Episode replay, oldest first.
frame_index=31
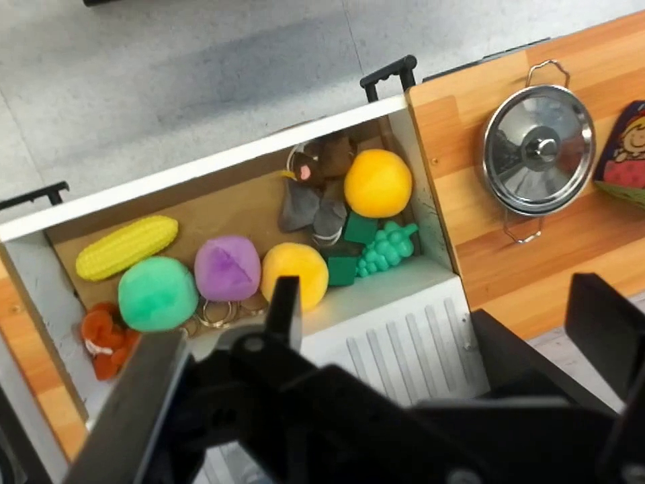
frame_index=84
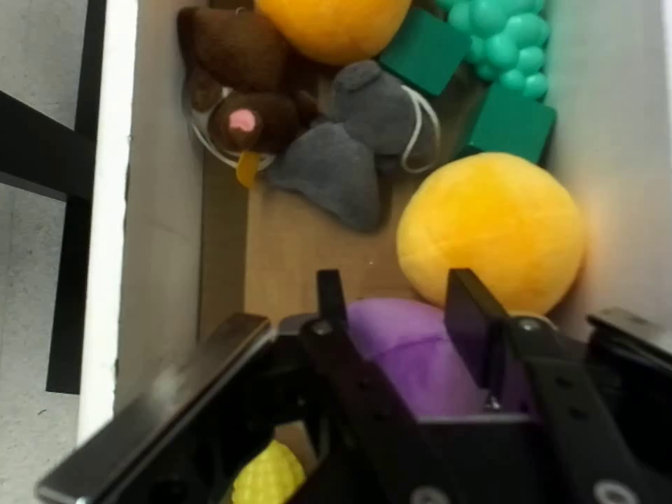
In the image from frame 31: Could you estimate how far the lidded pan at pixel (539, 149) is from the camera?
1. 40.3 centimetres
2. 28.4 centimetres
1.
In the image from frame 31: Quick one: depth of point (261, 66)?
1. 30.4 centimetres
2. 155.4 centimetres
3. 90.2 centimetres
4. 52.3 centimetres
3.
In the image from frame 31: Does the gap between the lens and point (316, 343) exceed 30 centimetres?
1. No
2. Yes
1.
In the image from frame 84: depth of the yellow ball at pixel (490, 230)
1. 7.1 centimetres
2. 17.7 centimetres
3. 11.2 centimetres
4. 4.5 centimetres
2.
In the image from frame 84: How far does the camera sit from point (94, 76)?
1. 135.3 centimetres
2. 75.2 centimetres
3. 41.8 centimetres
2.
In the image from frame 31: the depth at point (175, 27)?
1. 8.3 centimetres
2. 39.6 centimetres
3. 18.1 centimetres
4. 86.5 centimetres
4.
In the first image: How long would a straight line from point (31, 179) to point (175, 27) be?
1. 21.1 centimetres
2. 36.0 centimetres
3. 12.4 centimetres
2.
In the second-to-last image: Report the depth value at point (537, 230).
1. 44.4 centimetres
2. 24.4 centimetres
1.
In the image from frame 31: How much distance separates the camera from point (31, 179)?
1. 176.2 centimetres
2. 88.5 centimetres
2.
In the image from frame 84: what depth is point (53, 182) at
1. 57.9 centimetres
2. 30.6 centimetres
1.
